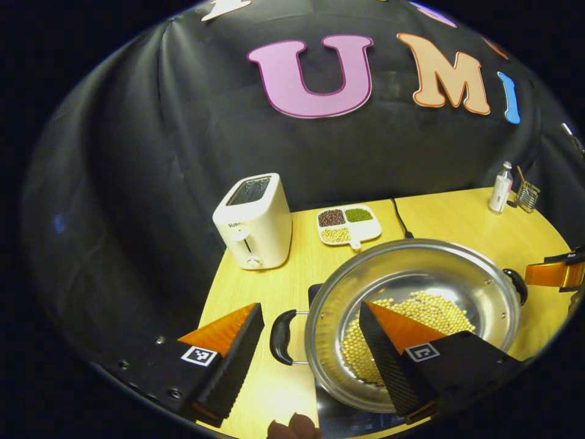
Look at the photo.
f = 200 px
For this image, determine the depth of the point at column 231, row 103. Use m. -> Somewhere near 0.40 m.
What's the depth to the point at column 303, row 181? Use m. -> Around 0.54 m.
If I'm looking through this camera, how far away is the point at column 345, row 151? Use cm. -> Its depth is about 47 cm.
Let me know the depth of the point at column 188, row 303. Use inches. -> 23 in, roughly.
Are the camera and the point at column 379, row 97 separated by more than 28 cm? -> Yes
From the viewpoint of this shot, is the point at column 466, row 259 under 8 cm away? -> No
